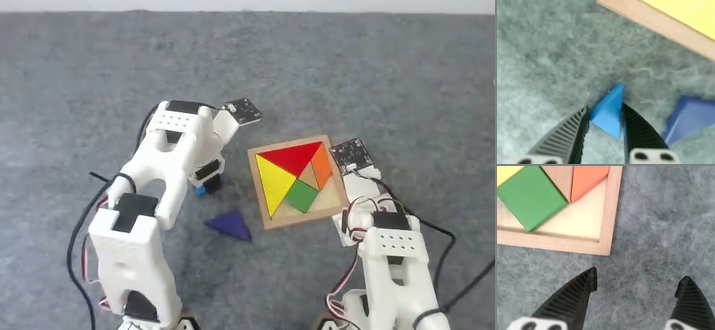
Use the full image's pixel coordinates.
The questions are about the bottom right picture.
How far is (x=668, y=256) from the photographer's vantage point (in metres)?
0.14

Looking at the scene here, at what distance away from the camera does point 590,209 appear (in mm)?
125

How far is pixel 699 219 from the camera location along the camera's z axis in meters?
0.14

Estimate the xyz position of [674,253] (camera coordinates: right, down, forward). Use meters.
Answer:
(0.060, 0.004, 0.141)

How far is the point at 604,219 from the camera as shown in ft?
0.40

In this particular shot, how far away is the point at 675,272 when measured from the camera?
0.14 meters

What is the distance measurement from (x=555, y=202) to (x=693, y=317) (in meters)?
0.12

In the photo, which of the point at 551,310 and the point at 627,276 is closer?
the point at 551,310

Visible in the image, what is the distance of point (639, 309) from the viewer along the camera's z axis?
0.14 metres

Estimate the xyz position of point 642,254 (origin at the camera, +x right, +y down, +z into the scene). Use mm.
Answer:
(29, 6, 138)

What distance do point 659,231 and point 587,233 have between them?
63 millimetres

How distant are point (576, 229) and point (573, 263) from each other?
0.096 feet

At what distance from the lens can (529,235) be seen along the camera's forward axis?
4.62 inches

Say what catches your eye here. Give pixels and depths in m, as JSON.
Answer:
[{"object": "green square", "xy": [529, 198], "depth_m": 0.112}]

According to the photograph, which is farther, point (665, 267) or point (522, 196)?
point (665, 267)

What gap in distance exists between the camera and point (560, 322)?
2.86 inches

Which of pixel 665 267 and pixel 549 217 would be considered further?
pixel 665 267

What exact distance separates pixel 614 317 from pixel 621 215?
9.3 cm
